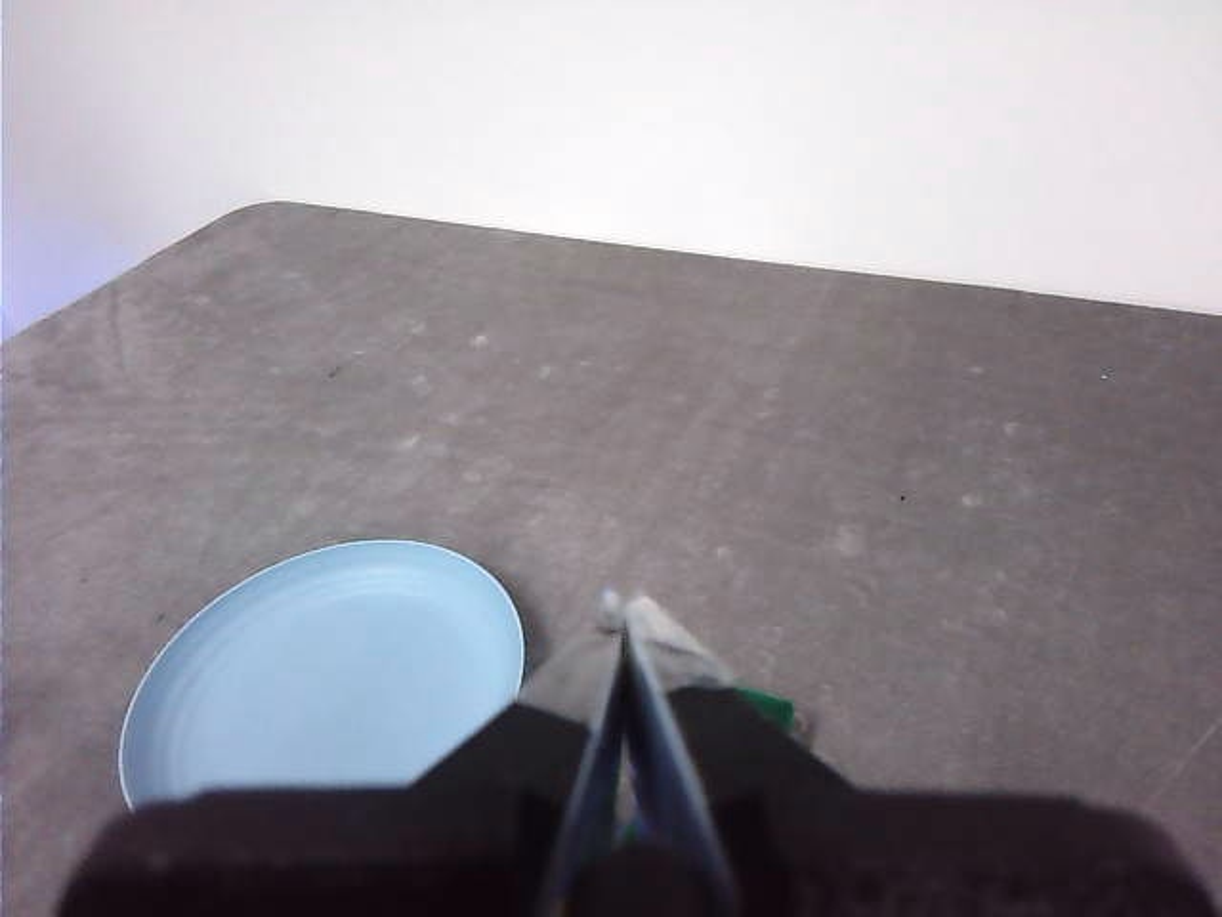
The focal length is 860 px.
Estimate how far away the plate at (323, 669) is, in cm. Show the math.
Real size ≈ 19.4 cm
Opposite edges: (142, 681), (524, 651)
Size in pixels = √((524 − 142)² + (681 − 651)²) = 383 px
Depth = focal length × real size ÷ size in pixels = 860 × 19.4 ÷ 383 = 43.6 cm
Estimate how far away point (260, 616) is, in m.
0.492
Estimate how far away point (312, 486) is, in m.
0.608
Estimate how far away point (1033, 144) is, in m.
0.667
